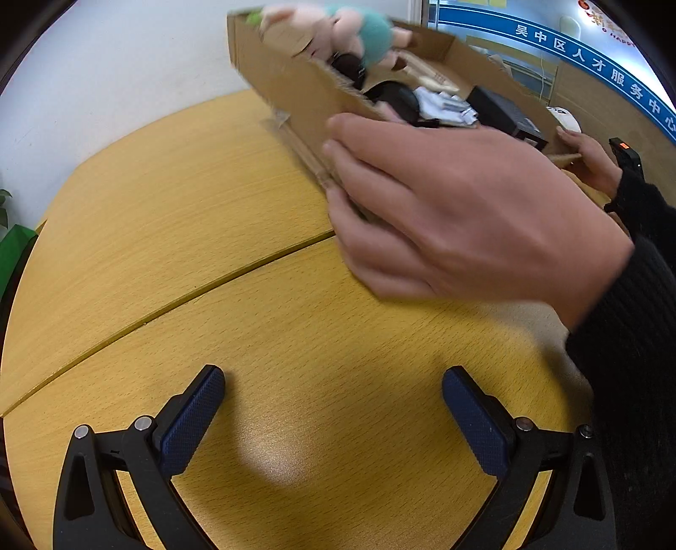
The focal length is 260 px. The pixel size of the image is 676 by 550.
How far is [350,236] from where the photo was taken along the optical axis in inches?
5.16

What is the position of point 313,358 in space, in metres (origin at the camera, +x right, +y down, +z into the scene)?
(-0.011, 0.035, 0.130)

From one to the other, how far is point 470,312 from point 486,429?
9.2 cm

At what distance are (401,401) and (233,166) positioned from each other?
284 millimetres

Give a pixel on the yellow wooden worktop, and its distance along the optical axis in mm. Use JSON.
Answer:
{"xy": [190, 236], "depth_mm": 186}

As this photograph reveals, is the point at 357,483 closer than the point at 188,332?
Yes

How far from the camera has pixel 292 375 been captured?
12.5 cm

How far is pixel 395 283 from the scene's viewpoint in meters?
0.128

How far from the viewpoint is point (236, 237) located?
0.184m

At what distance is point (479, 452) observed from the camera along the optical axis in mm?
67

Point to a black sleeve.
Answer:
(634, 338)

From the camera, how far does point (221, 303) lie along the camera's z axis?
0.150 meters

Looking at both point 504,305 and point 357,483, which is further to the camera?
point 504,305

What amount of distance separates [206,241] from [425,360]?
0.571 ft

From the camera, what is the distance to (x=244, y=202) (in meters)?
0.210

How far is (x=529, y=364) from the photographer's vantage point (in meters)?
0.122

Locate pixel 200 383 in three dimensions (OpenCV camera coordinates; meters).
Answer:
(-0.055, 0.038, 0.092)

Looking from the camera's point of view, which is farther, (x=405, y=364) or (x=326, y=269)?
(x=326, y=269)

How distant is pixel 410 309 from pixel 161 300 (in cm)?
16.4
